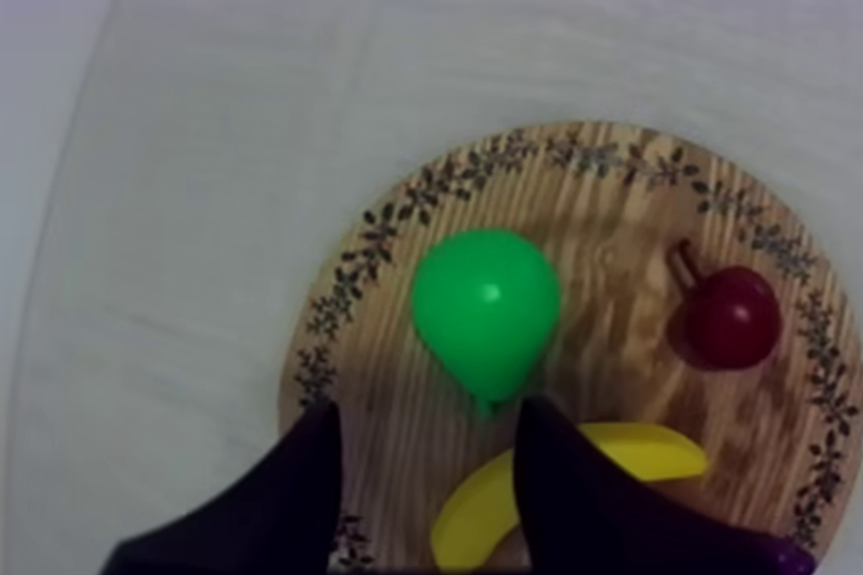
[request] How wide do my fingers need to spread to hold the pear near x=486, y=309 (inches)?
[reply] 2.7
